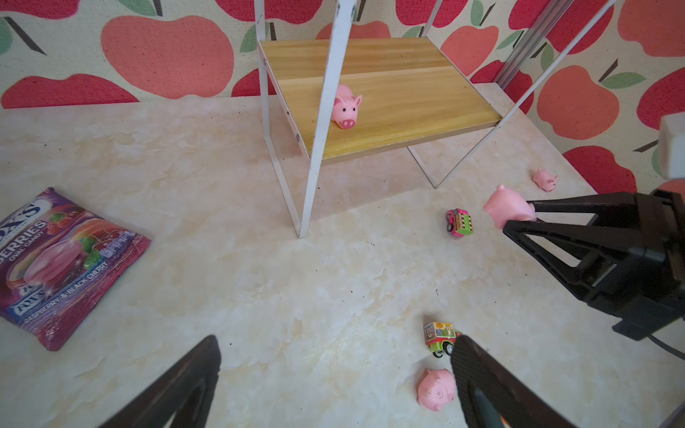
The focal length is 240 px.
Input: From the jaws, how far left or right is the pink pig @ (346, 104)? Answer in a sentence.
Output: The lateral shift required before the jaws line up with the pink pig @ (346, 104) is 1.3cm right.
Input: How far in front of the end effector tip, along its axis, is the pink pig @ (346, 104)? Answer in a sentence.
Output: Along where the gripper points, the separation between its tips and the pink pig @ (346, 104) is 20.5cm.
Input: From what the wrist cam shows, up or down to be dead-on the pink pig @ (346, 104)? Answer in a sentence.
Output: For pointing at the pink pig @ (346, 104), the required shift in the wrist image is up.
